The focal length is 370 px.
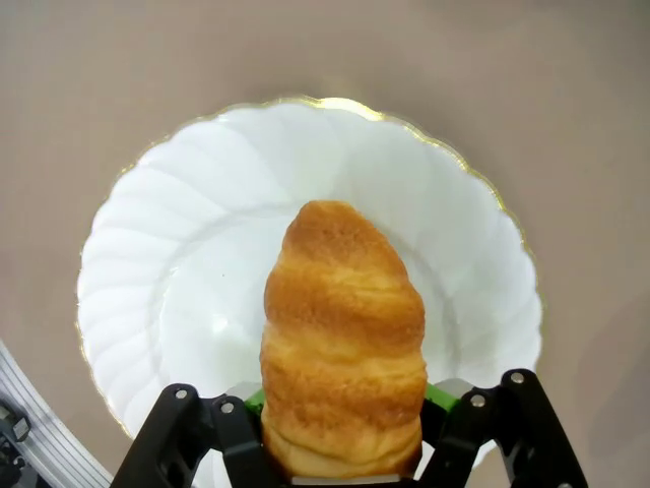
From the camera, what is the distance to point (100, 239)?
14.2 cm

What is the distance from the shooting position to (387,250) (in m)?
0.102

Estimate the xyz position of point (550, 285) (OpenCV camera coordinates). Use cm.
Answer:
(10.5, 1.6, 14.8)

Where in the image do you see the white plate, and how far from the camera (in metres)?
(183,273), 0.153 metres

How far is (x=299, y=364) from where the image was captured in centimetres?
9.2

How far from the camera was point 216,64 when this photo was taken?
0.133 meters

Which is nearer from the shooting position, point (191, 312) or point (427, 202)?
point (427, 202)

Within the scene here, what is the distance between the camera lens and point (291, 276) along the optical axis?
99 millimetres

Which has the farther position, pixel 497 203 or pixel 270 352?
pixel 497 203

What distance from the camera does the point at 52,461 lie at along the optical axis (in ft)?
1.435

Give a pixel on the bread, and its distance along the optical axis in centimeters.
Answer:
[344,341], 9.2 centimeters

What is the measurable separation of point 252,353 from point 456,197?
111 mm

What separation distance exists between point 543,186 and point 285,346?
0.408 ft

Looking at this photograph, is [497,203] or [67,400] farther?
[67,400]

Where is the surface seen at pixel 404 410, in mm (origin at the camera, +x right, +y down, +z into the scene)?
(21, 42, 91)

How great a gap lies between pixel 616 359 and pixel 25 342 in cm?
37.3

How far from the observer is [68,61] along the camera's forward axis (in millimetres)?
134

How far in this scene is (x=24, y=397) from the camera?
0.398 metres

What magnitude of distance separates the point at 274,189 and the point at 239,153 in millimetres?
20
